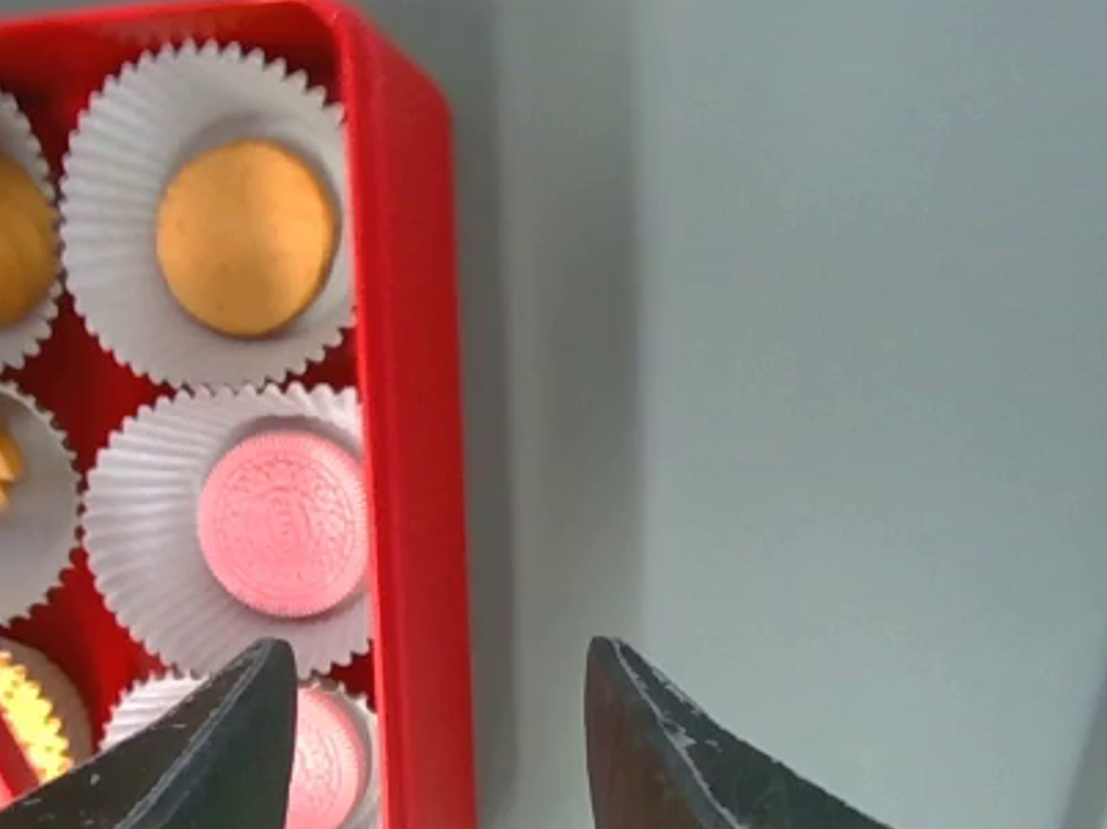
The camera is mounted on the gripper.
Prompt: To push the round orange cookie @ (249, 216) off the farther of the photo's left and right edges, which side of it do I poke, left or right?
A) left
B) right
Response: A

Prompt: Does the right side of the frame lie nearer to the round orange cookie than the left side does?
A) yes
B) no
Response: B

